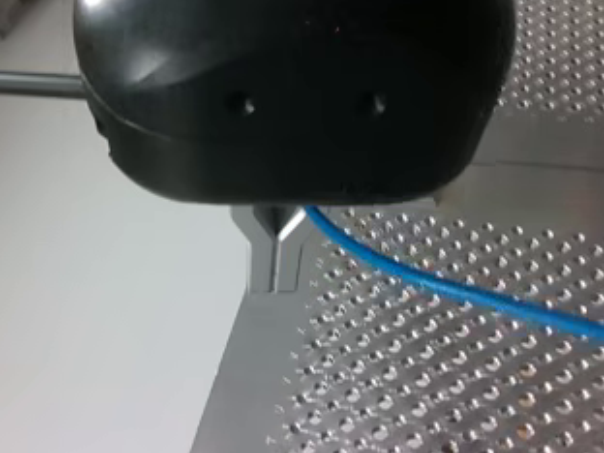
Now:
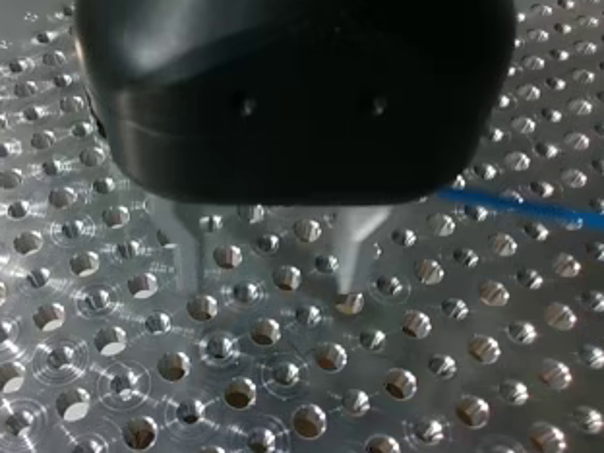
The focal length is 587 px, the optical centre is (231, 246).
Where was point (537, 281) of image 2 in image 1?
out of view
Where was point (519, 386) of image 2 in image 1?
out of view
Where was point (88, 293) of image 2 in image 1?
out of view
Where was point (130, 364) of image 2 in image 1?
out of view
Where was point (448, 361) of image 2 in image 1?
out of view
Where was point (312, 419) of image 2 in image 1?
out of view
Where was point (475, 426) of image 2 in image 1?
out of view
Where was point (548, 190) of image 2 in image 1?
out of view
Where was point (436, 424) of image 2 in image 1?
out of view
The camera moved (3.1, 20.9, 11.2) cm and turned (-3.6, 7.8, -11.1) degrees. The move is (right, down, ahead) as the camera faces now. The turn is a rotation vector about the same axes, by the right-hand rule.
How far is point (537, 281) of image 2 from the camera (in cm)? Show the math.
Match in image 1: out of view, so can't triangulate
Estimated depth ~ 18.6 cm
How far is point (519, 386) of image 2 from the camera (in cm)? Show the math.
Match in image 1: out of view, so can't triangulate
Estimated depth ~ 16.6 cm
